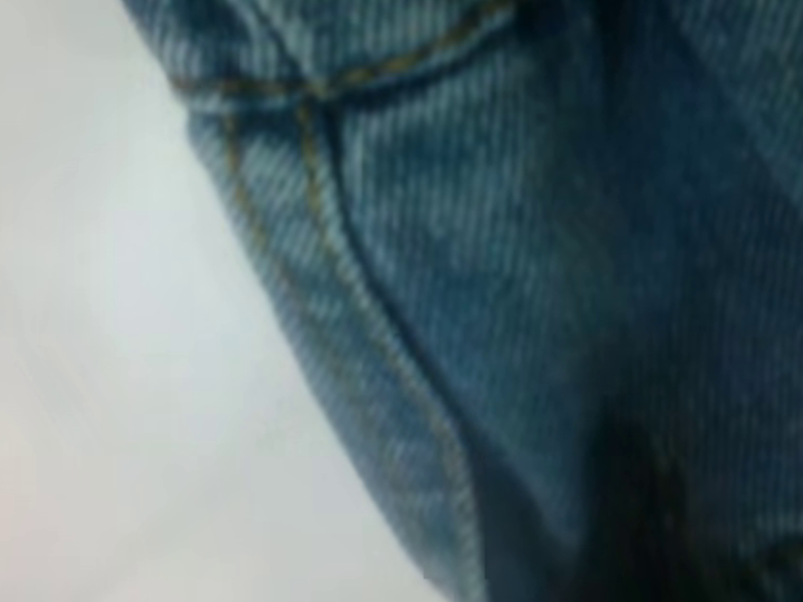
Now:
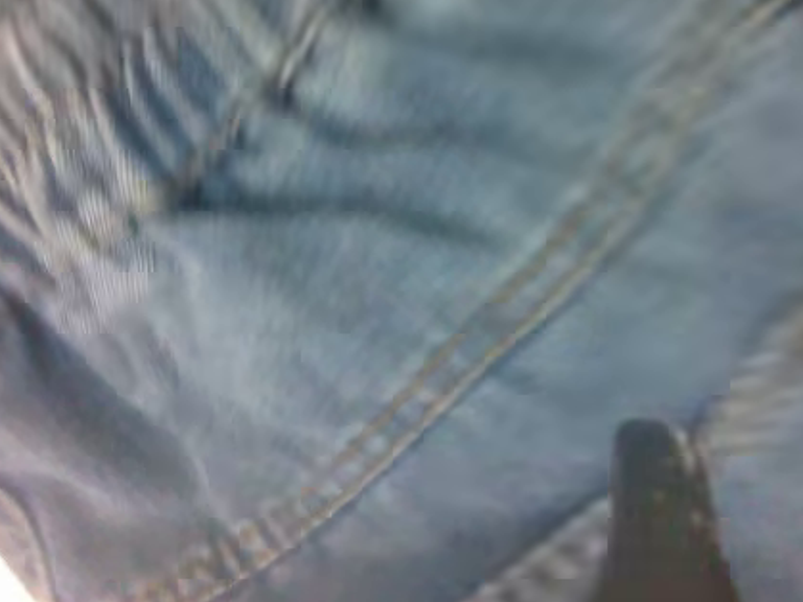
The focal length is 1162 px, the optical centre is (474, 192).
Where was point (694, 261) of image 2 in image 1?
out of view
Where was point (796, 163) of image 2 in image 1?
out of view
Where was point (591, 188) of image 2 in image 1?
out of view
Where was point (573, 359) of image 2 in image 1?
out of view
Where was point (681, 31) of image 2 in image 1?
out of view
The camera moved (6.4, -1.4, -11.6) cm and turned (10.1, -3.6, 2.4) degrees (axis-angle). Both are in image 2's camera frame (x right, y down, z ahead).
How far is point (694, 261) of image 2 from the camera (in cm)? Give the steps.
Same point in image 1: out of view, so can't triangulate
Depth: about 21.9 cm
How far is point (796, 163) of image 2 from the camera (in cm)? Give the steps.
Same point in image 1: out of view, so can't triangulate
Depth: about 20.7 cm
